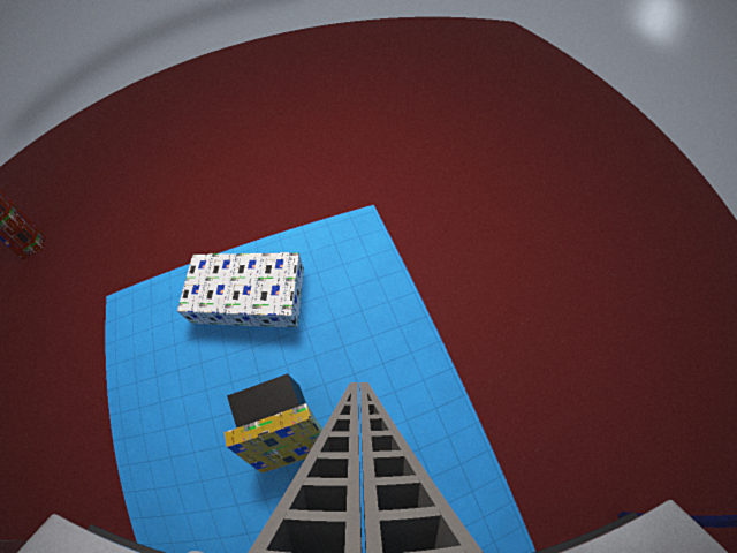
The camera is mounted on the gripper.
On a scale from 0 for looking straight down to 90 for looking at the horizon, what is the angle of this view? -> 30°
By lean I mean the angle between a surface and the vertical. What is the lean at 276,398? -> 90°
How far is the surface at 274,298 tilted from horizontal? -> 0°
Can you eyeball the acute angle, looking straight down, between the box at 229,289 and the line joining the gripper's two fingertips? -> 2°
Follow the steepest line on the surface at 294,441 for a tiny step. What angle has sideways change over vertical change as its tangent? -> 22°
